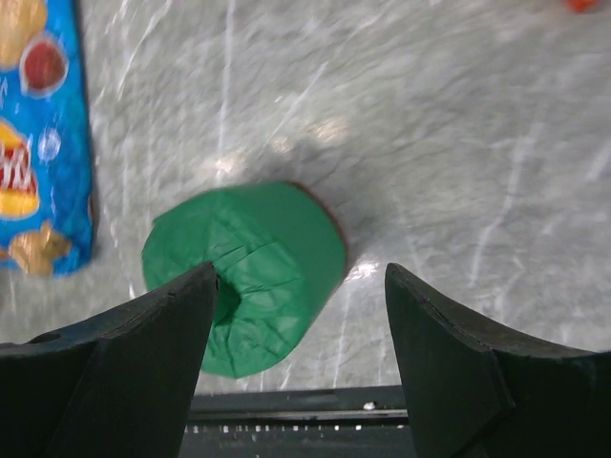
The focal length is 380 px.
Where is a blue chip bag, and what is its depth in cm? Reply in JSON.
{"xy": [45, 167], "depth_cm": 34.9}
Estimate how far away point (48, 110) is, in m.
0.345
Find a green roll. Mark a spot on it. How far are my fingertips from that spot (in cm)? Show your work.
Where the fingertips would meet: at (299, 273), depth ≈ 14.9 cm
Green roll: at (274, 245), depth ≈ 19.9 cm
Ahead = object depth - fingertip depth = 19.9 - 14.9 = 5.0 cm
Right of the fingertips ≈ -1.5 cm
Down from the fingertips ≈ -0.9 cm
Distance = √(ahead² + right² + down²) = √(5.0² + (-1.5)² + (-0.9)²) = 5.3 cm
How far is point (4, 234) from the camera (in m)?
0.384
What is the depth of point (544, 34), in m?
0.234
